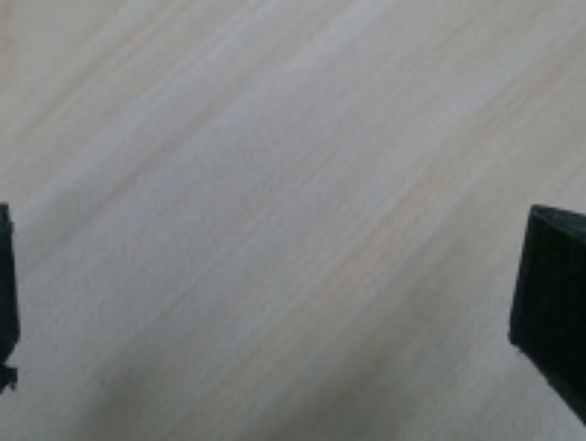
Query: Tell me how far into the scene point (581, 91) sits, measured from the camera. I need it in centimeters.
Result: 16.2 centimeters
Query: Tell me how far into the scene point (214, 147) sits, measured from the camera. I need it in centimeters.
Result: 14.8 centimeters
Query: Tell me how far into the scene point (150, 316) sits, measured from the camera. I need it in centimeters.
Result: 13.2 centimeters
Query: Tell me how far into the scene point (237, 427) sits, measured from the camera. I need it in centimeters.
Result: 12.6 centimeters
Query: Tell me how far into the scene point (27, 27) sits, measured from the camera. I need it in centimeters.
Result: 15.7 centimeters
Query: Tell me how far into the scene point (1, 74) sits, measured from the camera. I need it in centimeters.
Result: 15.1 centimeters
